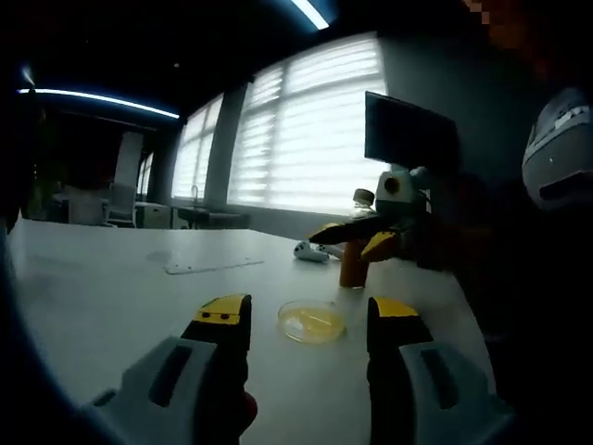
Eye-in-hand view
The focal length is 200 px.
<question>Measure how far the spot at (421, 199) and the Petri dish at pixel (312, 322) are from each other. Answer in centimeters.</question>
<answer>~25.0 centimeters.</answer>
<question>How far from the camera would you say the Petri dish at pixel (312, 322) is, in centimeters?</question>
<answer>~27.3 centimeters.</answer>
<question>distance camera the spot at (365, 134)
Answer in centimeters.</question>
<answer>~84.4 centimeters.</answer>
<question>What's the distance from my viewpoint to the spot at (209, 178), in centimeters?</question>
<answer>~247.7 centimeters.</answer>
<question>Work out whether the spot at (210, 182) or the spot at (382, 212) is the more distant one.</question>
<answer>The spot at (210, 182).</answer>
